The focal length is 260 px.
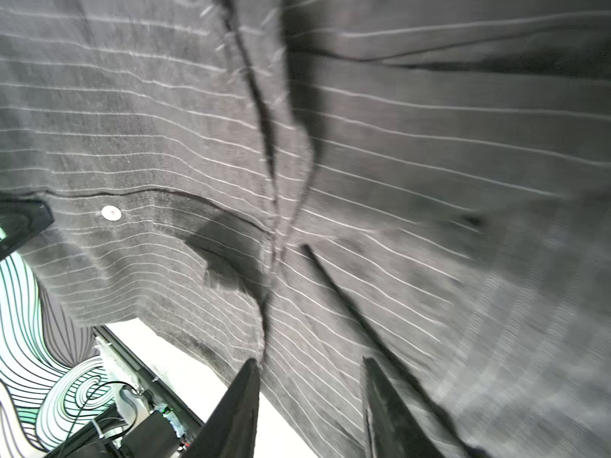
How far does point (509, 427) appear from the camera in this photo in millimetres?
123

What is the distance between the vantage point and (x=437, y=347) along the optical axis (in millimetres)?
132

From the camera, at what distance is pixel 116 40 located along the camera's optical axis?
139 millimetres

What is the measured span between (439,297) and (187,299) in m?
0.212

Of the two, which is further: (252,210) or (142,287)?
(142,287)

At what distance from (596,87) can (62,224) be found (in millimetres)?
308

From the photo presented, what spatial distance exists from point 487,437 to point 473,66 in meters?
0.164

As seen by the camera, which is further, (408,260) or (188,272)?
(188,272)

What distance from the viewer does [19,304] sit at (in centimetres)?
46.4

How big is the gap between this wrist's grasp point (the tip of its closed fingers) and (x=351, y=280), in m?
0.061

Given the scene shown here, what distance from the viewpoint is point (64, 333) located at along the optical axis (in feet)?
1.734

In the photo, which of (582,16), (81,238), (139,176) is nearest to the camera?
(582,16)

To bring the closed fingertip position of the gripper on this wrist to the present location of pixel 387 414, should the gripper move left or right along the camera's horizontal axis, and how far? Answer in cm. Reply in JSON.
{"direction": "right", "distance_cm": 2.2}

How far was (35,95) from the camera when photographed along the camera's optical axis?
0.163 metres

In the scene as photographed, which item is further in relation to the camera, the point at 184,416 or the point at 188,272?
the point at 184,416

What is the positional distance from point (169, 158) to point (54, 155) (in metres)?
0.084

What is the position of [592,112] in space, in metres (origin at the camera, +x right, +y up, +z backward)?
(0.089, 0.034, -0.078)

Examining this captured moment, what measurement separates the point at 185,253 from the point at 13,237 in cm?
11.1

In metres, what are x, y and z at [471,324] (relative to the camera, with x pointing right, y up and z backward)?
(0.077, -0.041, -0.119)

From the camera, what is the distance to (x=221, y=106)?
0.131 metres

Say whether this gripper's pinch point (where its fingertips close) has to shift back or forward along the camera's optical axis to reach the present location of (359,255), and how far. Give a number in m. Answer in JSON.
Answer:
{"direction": "forward", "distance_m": 0.044}

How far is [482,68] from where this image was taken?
8.9 centimetres

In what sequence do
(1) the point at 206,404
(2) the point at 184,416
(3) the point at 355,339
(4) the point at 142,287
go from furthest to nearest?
(2) the point at 184,416 > (1) the point at 206,404 > (4) the point at 142,287 > (3) the point at 355,339

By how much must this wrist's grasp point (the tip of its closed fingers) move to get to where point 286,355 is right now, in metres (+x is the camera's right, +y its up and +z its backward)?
(-0.014, -0.041, -0.102)

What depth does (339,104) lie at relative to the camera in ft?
0.375

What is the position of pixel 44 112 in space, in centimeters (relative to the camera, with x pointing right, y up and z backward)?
(-17.1, 7.1, -16.8)

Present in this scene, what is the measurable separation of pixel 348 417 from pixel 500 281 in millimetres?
139
